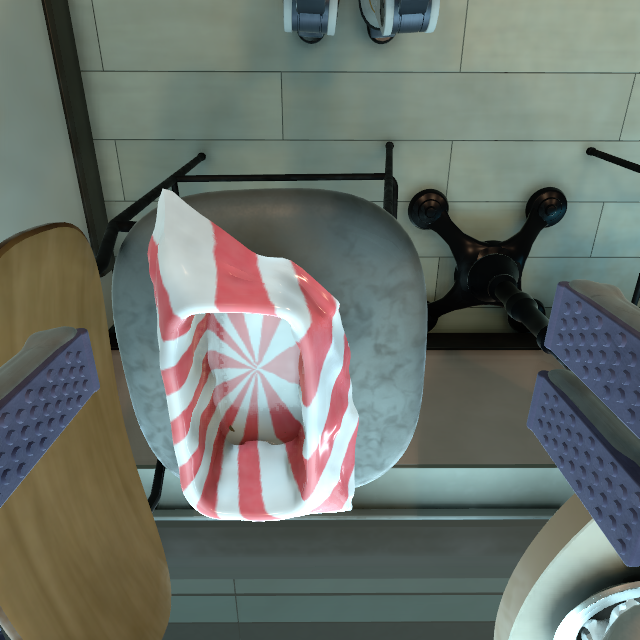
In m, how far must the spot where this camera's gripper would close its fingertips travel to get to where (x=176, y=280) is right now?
0.44

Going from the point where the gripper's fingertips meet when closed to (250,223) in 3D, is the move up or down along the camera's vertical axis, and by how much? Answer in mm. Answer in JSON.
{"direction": "up", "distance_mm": 138}

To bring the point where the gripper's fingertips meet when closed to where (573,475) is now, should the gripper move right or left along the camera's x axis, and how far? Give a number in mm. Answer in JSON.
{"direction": "right", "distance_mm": 61}

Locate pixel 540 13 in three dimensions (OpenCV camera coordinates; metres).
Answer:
(0.525, -0.730, 1.140)

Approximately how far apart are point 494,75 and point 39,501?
128.5 centimetres

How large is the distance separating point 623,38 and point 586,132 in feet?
0.71

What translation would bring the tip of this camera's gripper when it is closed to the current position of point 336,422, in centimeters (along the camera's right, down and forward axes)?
(2.2, 12.6, 50.6)

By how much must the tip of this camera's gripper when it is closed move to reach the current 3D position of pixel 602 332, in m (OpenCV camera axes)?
(0.061, -0.007, -0.027)

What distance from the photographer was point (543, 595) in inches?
15.85

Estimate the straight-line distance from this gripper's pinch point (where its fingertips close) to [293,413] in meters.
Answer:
0.64

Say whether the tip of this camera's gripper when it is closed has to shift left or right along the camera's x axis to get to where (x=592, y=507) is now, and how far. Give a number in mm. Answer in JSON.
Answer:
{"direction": "right", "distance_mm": 62}

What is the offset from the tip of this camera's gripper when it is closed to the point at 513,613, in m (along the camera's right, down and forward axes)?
(0.171, 0.248, 0.292)

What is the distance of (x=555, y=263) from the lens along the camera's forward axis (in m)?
1.40

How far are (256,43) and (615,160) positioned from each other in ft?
3.02

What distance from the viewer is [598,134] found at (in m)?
1.25

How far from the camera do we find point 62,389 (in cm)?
11.4

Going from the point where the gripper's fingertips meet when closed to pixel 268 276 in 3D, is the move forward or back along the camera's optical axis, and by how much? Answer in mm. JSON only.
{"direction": "forward", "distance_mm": 407}

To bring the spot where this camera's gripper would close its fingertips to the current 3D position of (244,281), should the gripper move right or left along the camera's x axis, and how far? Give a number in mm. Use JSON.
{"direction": "left", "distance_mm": 85}

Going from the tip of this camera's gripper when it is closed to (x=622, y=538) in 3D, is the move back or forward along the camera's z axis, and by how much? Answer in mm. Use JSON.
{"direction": "back", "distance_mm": 33}

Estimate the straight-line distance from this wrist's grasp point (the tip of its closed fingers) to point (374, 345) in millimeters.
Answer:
588
